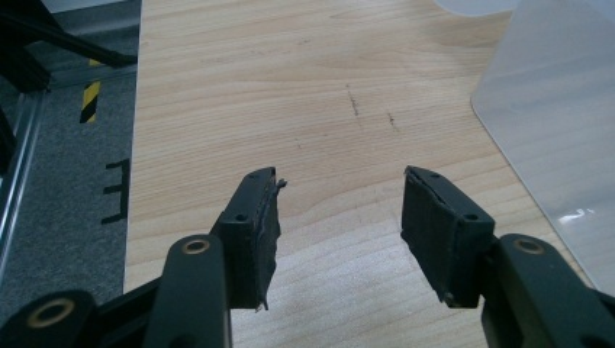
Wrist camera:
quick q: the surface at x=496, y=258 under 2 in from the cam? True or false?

False.

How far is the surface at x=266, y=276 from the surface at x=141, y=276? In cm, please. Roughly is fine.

11

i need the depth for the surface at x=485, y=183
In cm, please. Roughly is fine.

18

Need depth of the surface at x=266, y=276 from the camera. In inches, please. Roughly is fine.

3

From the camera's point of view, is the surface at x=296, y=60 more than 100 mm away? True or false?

True.

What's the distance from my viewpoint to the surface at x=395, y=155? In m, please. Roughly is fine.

0.19

